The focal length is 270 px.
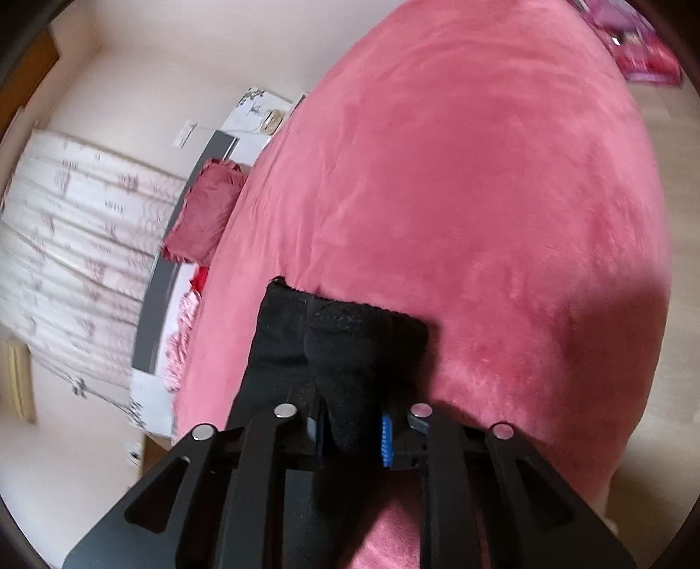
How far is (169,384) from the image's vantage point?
134.8 centimetres

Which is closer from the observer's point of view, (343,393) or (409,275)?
(343,393)

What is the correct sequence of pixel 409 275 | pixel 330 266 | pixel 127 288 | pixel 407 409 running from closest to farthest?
pixel 407 409 < pixel 409 275 < pixel 330 266 < pixel 127 288

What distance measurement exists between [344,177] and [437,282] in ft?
0.540

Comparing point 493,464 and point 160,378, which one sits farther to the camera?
point 160,378

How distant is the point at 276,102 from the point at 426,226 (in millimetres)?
2176

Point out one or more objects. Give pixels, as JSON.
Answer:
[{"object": "pants", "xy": [345, 350]}]

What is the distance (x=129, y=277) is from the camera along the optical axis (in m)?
1.421

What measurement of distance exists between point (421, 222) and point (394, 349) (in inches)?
2.86

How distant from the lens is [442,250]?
120 mm

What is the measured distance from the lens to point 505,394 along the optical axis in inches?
3.00

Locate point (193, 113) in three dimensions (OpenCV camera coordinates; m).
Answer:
(-1.238, -1.418, 1.499)

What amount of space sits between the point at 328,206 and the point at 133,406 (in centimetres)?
226.4

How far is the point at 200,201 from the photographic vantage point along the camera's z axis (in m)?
1.485

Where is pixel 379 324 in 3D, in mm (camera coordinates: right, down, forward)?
(12, 12, 101)

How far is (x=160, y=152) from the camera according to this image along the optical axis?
4.661ft

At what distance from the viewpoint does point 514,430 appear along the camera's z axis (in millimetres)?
64

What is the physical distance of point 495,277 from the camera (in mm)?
94
